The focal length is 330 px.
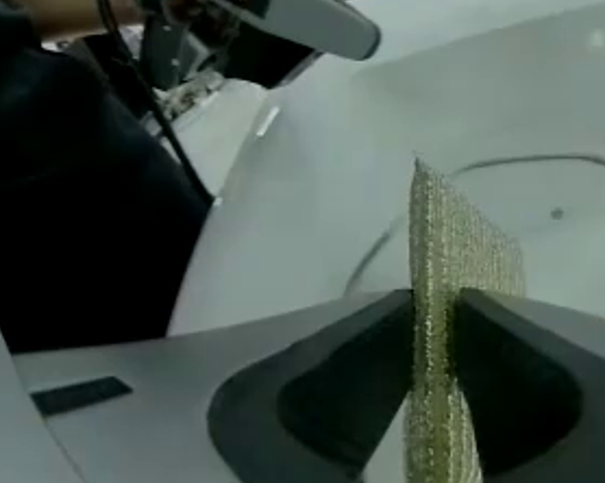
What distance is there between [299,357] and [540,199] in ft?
0.899

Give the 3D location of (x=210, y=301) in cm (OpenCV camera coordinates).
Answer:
(-4.7, 3.1, 18.2)

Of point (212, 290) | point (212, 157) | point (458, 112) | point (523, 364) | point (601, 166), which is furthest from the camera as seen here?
point (212, 157)

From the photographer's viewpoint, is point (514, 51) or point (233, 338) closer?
point (233, 338)

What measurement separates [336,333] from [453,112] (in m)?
0.292

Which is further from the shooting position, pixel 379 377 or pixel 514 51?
pixel 514 51

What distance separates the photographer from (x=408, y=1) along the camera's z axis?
32.9 cm

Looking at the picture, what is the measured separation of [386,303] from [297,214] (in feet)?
0.558

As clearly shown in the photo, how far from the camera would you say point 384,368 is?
0.102 meters

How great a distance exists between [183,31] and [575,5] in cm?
35.9

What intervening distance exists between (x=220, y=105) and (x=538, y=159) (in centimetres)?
252.6

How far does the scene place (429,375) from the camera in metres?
0.114

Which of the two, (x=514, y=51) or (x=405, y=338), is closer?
(x=405, y=338)

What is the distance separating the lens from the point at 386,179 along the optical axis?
1.023 feet

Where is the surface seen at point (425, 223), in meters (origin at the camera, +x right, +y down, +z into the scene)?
(0.045, -0.005, 0.119)

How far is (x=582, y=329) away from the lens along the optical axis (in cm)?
6.6

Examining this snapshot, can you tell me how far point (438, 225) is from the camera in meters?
0.117

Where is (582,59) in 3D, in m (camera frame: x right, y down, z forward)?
(0.275, -0.173, 0.212)

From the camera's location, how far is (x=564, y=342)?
0.063 metres

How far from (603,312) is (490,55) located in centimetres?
26.0

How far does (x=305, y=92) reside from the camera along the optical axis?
302 millimetres

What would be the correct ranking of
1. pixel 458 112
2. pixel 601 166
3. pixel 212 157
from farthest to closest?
pixel 212 157 → pixel 458 112 → pixel 601 166

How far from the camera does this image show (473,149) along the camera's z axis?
30.0cm
